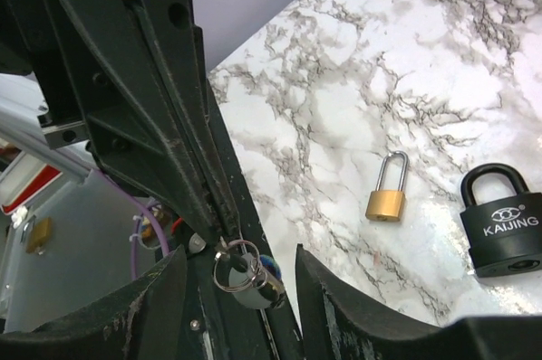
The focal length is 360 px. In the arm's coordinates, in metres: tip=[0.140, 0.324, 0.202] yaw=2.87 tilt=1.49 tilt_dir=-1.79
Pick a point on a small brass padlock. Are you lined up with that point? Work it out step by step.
Small brass padlock: at (385, 202)
Spot straight below the gripper: (239, 259)
Error right in the image ~ 0.039 m
Error up in the image ~ 0.117 m
Image right, in the arm's axes = (cos(yaw), sin(yaw)) = (cos(2.87), sin(2.87)) = (-0.963, 0.268)
Image up, in the arm's axes = (-sin(yaw), cos(yaw)) = (-0.268, -0.963)
Move = error right * image right + error up * image up = 0.039 * (-0.963, 0.268) + 0.117 * (-0.268, -0.963) = (-0.069, -0.102) m
New position = tip + move = (0.140, 0.324) + (-0.069, -0.102) = (0.071, 0.222) m
Length of the move = sqrt((-0.069)**2 + (-0.102)**2) = 0.123 m
Lined up (within 0.02 m)? 0.123 >= 0.02, so no
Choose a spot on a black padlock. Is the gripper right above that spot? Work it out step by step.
Black padlock: at (502, 228)
Spot straight below the gripper: (239, 259)
Error right in the image ~ 0.110 m
Error up in the image ~ 0.059 m
Image right, in the arm's axes = (cos(yaw), sin(yaw)) = (cos(2.87), sin(2.87)) = (-0.963, 0.268)
Image up, in the arm's axes = (-sin(yaw), cos(yaw)) = (-0.268, -0.963)
Move = error right * image right + error up * image up = 0.110 * (-0.963, 0.268) + 0.059 * (-0.268, -0.963) = (-0.122, -0.027) m
New position = tip + move = (0.140, 0.324) + (-0.122, -0.027) = (0.018, 0.297) m
Length of the move = sqrt((-0.122)**2 + (-0.027)**2) = 0.125 m
Lined up (within 0.02 m)? 0.125 >= 0.02, so no
